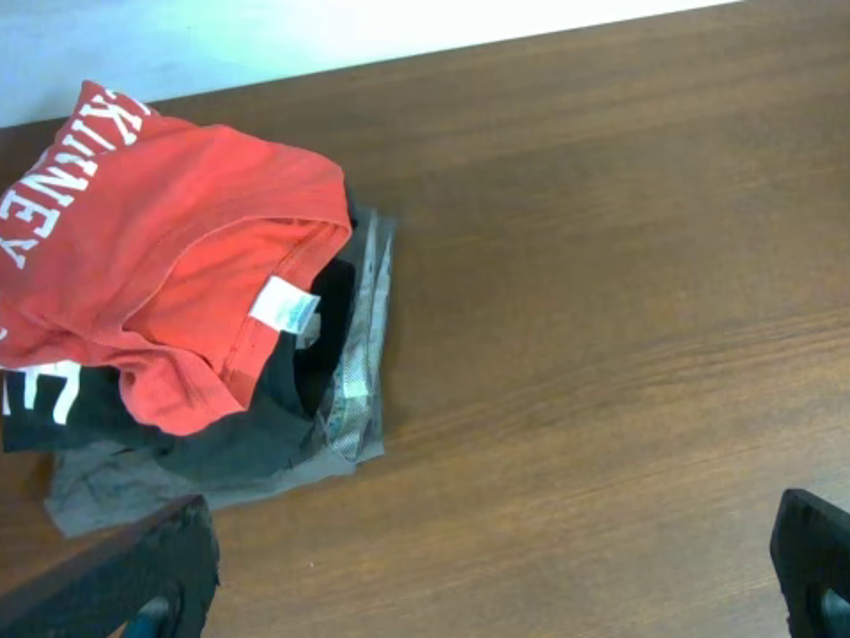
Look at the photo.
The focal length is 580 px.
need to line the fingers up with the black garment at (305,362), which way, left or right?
Left.
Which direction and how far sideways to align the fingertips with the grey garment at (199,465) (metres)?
Left: 0.202 m.
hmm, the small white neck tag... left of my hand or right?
Left.
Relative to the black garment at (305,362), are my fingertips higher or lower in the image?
Lower.
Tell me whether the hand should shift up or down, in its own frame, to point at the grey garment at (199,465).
Down.
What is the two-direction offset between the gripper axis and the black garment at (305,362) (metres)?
Left: 0.154 m, then down: 0.159 m.
